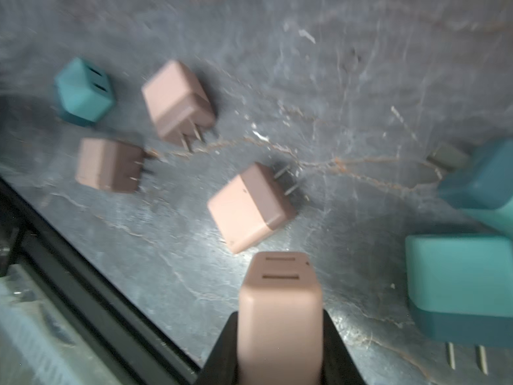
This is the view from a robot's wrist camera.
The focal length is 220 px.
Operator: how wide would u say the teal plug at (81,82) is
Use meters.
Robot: 0.057 meters
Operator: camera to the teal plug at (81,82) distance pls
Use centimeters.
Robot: 19.7 centimeters
